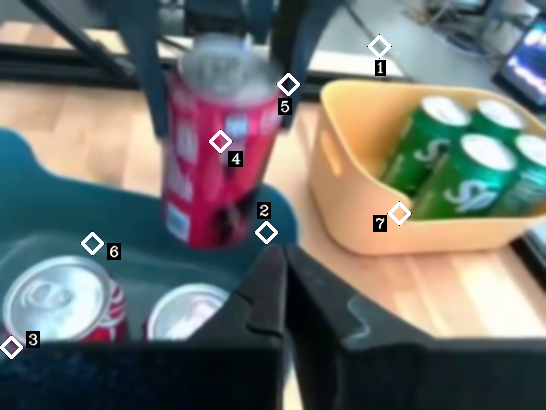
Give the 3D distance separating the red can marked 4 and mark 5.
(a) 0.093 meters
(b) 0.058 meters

b

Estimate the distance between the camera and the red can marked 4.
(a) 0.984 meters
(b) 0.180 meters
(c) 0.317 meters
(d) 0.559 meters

b

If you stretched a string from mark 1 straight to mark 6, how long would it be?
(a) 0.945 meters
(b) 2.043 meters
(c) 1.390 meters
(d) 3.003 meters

d

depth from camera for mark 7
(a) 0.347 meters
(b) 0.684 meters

a

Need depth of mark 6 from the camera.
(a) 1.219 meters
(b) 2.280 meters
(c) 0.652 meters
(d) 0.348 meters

d

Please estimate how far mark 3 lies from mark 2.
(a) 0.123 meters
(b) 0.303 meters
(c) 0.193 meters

c

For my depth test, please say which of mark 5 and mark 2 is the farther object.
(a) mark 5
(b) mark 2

b

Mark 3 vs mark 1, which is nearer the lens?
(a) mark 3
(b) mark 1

a

